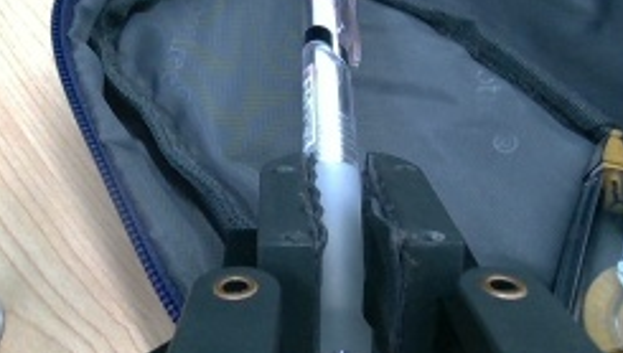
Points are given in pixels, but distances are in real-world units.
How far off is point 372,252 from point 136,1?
0.363 feet

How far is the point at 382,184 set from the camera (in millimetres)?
90

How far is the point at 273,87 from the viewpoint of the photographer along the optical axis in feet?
0.51

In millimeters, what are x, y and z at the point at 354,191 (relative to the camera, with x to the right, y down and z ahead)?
(7, 3, 96)

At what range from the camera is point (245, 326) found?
0.206 feet

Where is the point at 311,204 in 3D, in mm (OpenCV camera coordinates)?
(0, 4, 87)

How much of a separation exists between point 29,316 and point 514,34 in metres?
0.15

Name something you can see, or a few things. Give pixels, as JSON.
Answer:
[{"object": "clear pen", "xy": [331, 118]}]

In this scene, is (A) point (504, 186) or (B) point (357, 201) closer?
(B) point (357, 201)

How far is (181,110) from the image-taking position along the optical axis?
14.6 centimetres

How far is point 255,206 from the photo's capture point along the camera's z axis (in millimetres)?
134

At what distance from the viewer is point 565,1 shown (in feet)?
0.48

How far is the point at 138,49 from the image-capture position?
15.5cm

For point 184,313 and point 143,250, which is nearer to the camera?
point 184,313

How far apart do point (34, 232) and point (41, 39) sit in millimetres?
73

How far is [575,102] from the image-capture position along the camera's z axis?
14.8 centimetres

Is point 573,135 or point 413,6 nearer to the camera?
point 573,135

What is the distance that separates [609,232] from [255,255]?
85mm
